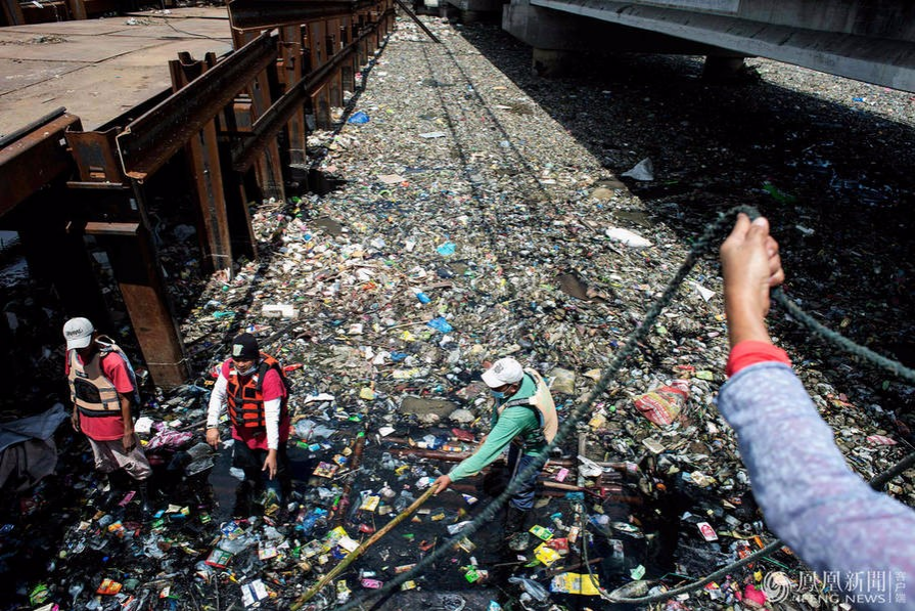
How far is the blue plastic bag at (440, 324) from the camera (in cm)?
569.1
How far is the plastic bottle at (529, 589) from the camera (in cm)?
337.3
